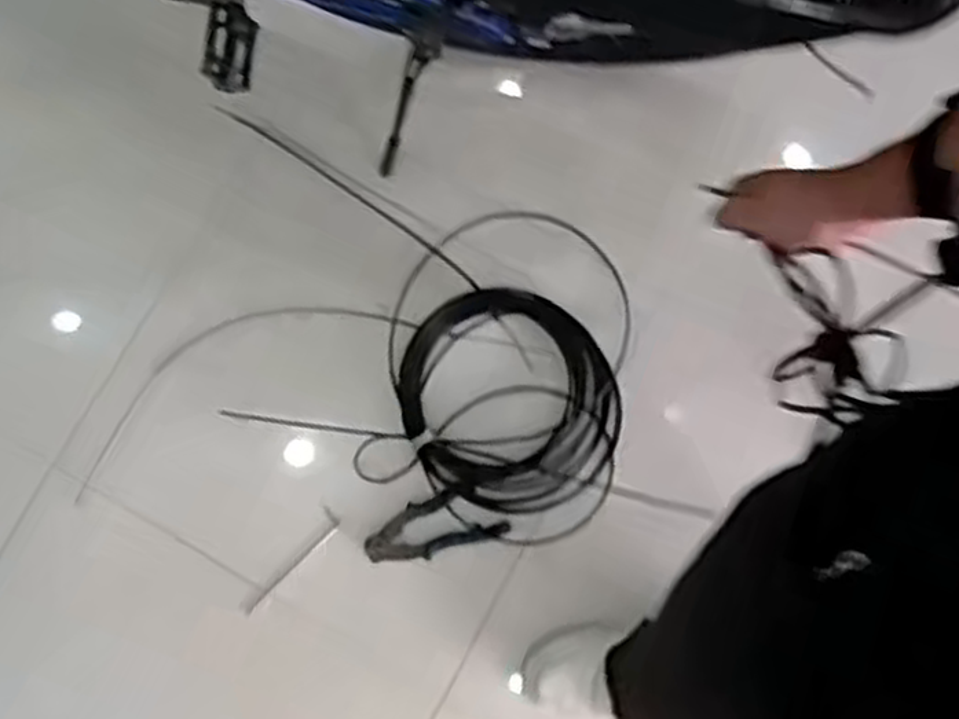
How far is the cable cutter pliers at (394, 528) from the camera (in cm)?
129.0
